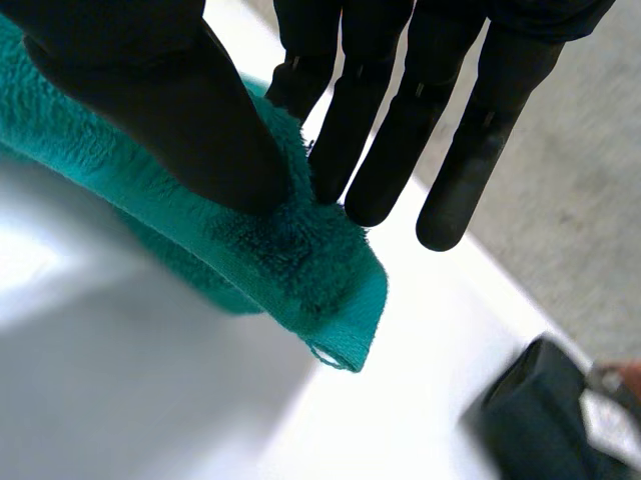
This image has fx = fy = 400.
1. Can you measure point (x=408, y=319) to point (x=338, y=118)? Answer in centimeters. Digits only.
18.3
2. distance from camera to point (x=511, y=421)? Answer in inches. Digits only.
8.1
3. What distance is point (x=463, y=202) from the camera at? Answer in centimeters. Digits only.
11.9
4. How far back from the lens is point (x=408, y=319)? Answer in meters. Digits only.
0.276
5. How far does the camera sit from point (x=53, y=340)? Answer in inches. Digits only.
4.8
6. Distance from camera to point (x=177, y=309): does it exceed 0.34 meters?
nope
